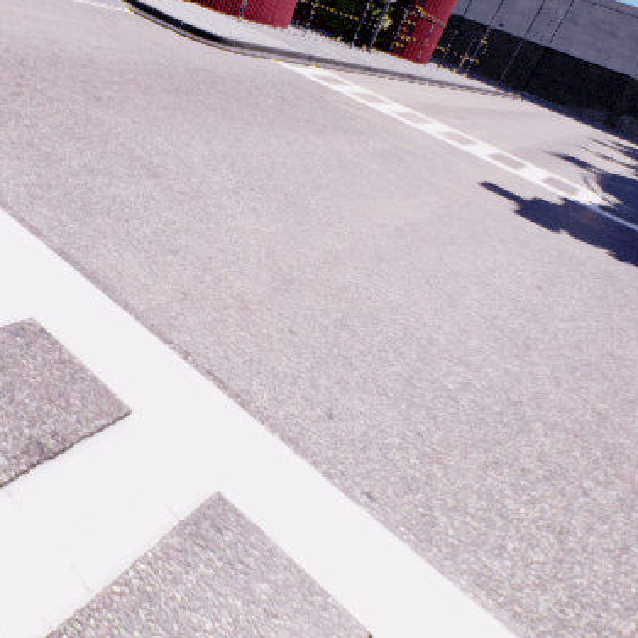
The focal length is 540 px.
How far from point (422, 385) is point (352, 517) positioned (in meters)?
1.43

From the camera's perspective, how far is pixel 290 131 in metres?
8.73

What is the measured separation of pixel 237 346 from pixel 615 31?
6996 cm

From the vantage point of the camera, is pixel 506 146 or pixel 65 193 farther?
pixel 506 146

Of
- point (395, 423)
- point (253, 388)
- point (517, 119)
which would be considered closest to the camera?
point (253, 388)

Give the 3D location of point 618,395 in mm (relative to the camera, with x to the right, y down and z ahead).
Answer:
(2491, 619, 5111)

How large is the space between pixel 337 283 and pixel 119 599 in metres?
3.21

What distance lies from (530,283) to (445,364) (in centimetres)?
298

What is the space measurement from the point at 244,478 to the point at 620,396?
3791mm

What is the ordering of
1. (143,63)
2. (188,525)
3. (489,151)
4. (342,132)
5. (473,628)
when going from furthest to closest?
(489,151) → (342,132) → (143,63) → (473,628) → (188,525)

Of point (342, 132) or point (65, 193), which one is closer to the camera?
point (65, 193)

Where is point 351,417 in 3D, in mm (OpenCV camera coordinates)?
(168, 570, 3322)

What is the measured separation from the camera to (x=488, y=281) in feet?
20.5

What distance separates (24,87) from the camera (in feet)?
18.8

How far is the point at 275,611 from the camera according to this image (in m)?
2.16

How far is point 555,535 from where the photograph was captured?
3.25 metres

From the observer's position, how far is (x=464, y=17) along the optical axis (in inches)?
2521

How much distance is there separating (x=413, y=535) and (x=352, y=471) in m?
0.40

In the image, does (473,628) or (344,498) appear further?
(344,498)

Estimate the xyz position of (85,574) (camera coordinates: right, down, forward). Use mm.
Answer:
(-850, 921, 1935)

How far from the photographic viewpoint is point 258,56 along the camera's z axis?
1467 centimetres

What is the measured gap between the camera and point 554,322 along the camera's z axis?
236 inches

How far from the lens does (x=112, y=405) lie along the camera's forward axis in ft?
8.52
